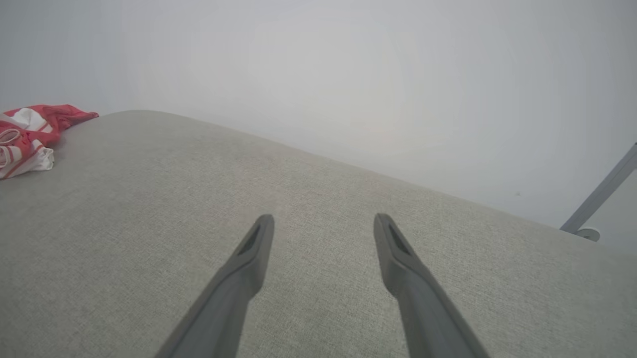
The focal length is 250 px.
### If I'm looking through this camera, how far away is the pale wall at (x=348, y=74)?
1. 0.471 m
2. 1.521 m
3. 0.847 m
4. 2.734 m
1

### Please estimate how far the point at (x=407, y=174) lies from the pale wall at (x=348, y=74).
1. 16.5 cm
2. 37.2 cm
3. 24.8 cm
3

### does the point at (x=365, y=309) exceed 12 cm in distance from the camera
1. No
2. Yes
2

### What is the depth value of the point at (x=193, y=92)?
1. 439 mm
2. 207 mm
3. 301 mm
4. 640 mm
4

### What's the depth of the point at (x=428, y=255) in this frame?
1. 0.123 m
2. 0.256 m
2

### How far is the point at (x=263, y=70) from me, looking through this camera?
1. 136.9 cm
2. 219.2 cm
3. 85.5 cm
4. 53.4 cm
4

